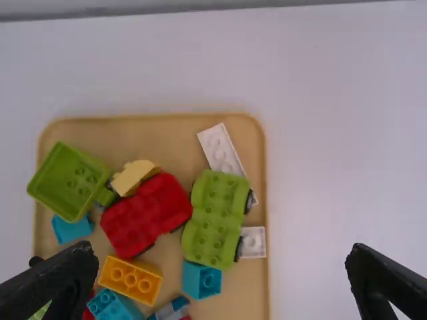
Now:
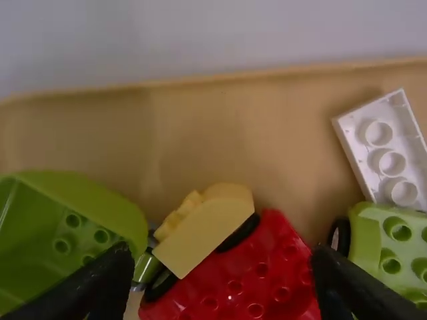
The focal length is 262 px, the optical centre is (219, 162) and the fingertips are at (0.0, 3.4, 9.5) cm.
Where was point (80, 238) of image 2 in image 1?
[79, 179]
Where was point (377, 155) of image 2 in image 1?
[215, 151]
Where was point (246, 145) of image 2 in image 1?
[162, 145]
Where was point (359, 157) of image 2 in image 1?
[208, 152]
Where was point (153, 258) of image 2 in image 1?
[111, 193]
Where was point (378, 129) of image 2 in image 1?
[216, 140]
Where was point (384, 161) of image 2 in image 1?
[218, 154]
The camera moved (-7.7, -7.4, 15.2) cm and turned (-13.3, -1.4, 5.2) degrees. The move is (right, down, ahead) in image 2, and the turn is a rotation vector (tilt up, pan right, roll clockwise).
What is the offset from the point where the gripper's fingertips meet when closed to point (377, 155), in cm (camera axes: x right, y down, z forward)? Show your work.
Same point in image 1: (215, 151)
Lens distortion: small
Corrected for the turn = (215, 151) rotated by (13.3, 1.4, -5.2) degrees = (218, 89)
Disparity in x = 218 − 377 = -159 px
Pixels from centre = 218 − 219 = -1 px
Depth = (focal length × move right − pixels from centre × move ahead) ÷ disparity = (262 × (-7.7) − (-1) × 15.2) ÷ (-159) = (-2017.4 − (-15.2)) ÷ (-159) = -2002.2 ÷ (-159) = 12.6 cm
Right of the camera = (x − centre x) × depth ÷ focal length = (377 − 219) × 12.6 ÷ 262 = 7.6 cm
Down from the camera = (y − centre y) × depth ÷ focal length = (155 − 162) × 12.6 ÷ 262 = -0.3 cm
Offset = (right, down, depth) − fingertips = (7.6, -0.3, 12.6) − (0.0, 3.4, 9.5) = (7.6, -3.7, 3.1) cm
Between the fingers? no
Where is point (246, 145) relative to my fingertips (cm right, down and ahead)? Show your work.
Same point in image 1: (162, 145)
Lens distortion: small
Corrected for the turn = (162, 145) rotated by (13.3, 1.4, -5.2) degrees = (162, 87)
Disparity in x = 162 − 246 = -84 px
Pixels from centre = 162 − 219 = -57 px
Depth = (focal length × move right − pixels from centre × move ahead) ÷ disparity = (262 × (-7.7) − (-57) × 15.2) ÷ (-84) = (-2017.4 − (-866.4)) ÷ (-84) = -1151 ÷ (-84) = 13.7 cm
Right of the camera = (x − centre x) × depth ÷ focal length = (246 − 219) × 13.7 ÷ 262 = 1.4 cm
Down from the camera = (y − centre y) × depth ÷ focal length = (145 − 162) × 13.7 ÷ 262 = -0.9 cm
Offset = (right, down, depth) − fingertips = (1.4, -0.9, 13.7) − (0.0, 3.4, 9.5) = (1.4, -4.3, 4.2) cm
Between the fingers? no
